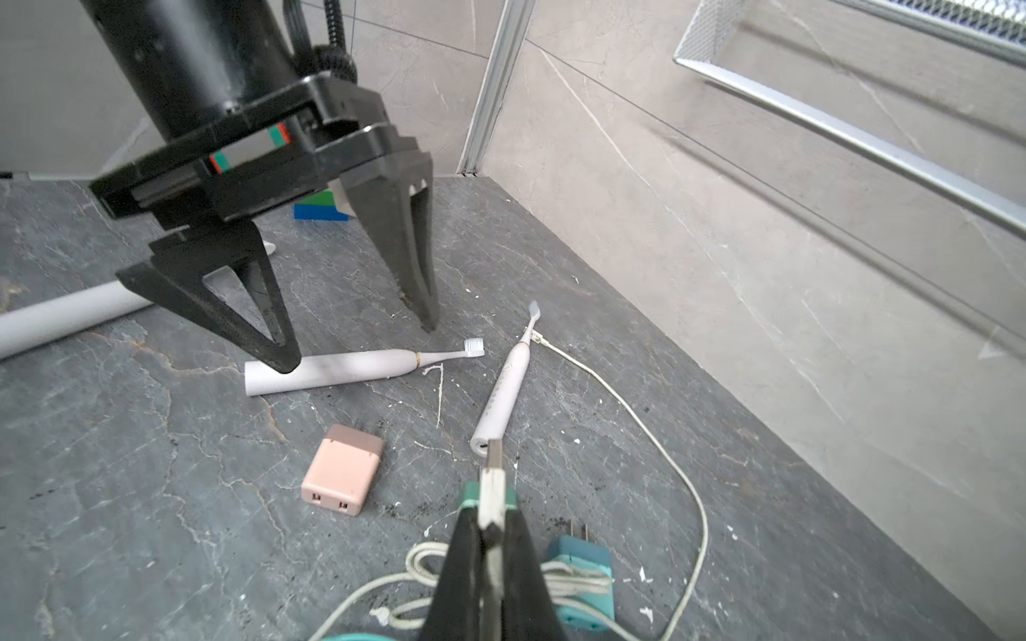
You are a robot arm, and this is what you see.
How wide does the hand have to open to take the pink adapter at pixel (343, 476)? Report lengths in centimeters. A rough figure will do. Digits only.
4
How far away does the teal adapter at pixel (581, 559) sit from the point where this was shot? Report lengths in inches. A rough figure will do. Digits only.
10
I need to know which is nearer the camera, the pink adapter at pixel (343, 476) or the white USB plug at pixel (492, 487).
white USB plug
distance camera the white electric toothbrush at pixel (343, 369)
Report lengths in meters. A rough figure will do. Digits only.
0.29
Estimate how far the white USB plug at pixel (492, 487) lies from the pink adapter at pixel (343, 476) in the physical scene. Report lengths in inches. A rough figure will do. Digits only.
7
